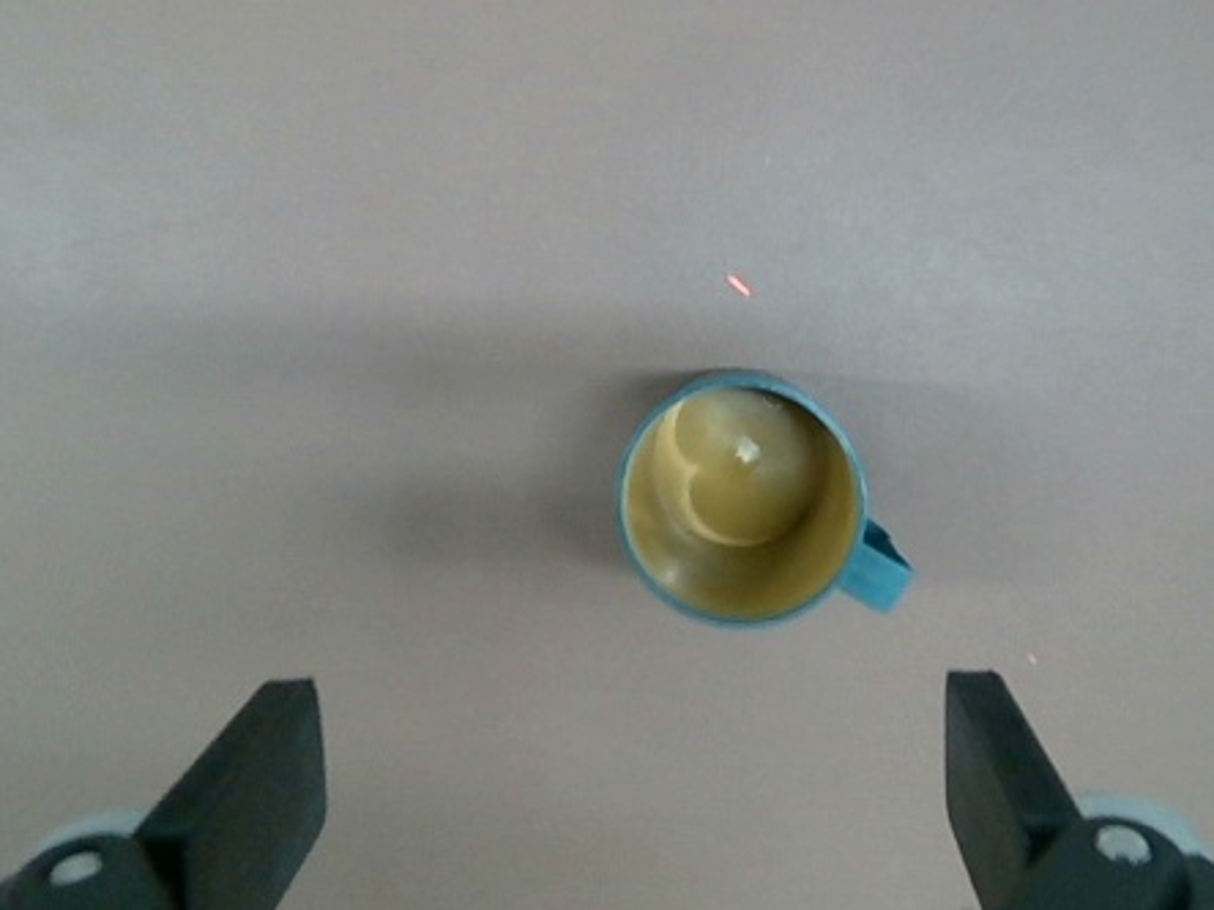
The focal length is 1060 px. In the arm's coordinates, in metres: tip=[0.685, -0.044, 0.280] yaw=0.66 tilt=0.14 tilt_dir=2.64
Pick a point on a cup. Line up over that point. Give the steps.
Cup: pixel (742, 487)
Going straight down, the gripper lands at: (709, 465)
Gap right in the picture: about 0.013 m
Gap up in the picture: about -0.009 m
Picture right, in the arm's axes = (cos(yaw), sin(yaw)) = (cos(0.66), sin(0.66)) = (0.790, 0.613)
Picture up, in the arm's axes = (-sin(yaw), cos(yaw)) = (-0.613, 0.790)
Move = gap right * picture right + gap up * picture up = 0.013 * (0.790, 0.613) + (-0.009) * (-0.613, 0.790) = (0.016, 0.001) m
New position = tip + move = (0.685, -0.044) + (0.016, 0.001) = (0.701, -0.043) m
Distance to move = sqrt(0.016^2 + 0.001^2) = 0.016 m
Lined up before moving (within 0.02 m)? 0.016 < 0.02, so yes
